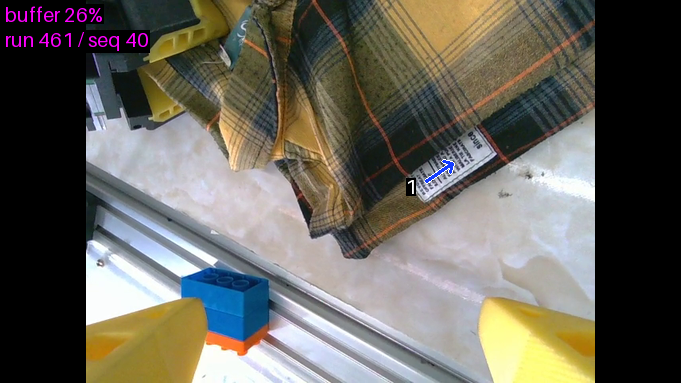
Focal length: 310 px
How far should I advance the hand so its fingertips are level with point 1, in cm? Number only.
10.0

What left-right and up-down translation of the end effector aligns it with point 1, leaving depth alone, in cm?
right by 6.4, up by 1.1

